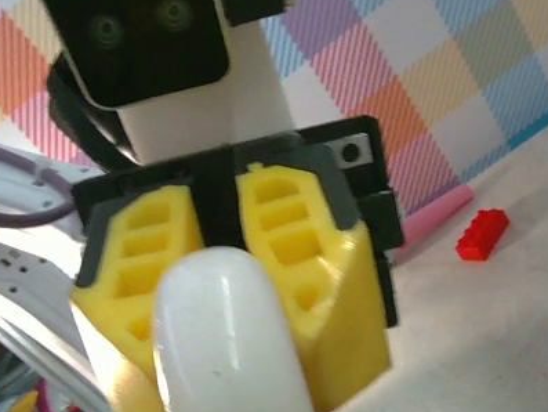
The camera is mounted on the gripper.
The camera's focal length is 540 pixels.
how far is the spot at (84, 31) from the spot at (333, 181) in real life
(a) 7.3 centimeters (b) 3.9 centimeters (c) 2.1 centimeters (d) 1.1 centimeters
(a) 7.3 centimeters

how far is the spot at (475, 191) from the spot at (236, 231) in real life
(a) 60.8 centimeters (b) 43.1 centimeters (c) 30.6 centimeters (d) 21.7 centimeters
(a) 60.8 centimeters

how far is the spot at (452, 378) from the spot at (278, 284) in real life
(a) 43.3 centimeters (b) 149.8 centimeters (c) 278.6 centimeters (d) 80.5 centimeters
(a) 43.3 centimeters

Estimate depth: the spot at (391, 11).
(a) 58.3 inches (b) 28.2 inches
(b) 28.2 inches

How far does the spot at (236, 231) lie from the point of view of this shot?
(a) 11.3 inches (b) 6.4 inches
(b) 6.4 inches

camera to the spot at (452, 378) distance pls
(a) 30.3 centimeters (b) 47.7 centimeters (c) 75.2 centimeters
(b) 47.7 centimeters

